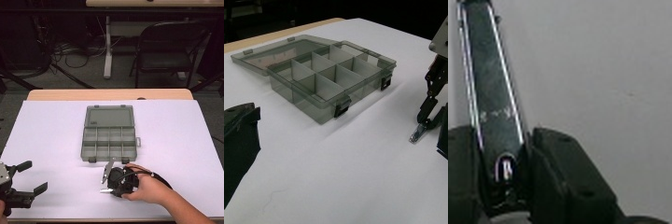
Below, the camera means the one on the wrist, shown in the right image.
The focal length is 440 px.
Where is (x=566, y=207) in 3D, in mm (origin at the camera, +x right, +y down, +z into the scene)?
(1, 15, 71)

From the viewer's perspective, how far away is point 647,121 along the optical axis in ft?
0.396

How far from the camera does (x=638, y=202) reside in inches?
4.65

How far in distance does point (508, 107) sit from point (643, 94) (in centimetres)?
4.4

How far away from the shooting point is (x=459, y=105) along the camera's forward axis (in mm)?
110

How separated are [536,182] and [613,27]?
54 millimetres

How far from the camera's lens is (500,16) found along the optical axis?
0.115 m

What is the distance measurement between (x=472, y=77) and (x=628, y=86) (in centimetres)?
4.6

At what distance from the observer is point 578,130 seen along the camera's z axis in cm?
11.7

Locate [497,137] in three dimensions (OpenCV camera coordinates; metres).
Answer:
(-0.013, 0.005, 0.090)

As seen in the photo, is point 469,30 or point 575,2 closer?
point 469,30

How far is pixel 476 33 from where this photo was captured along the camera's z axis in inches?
3.72

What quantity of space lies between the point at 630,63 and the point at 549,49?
2.2 cm

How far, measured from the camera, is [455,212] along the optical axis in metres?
0.066

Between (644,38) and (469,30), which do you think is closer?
(469,30)

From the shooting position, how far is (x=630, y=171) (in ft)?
0.389

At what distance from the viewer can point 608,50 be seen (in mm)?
120

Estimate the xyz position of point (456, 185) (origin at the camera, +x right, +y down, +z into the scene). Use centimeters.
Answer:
(-1.7, 1.2, 7.0)

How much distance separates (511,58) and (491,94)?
2.6cm

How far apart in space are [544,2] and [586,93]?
2.6cm

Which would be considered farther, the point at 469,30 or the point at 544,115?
the point at 544,115
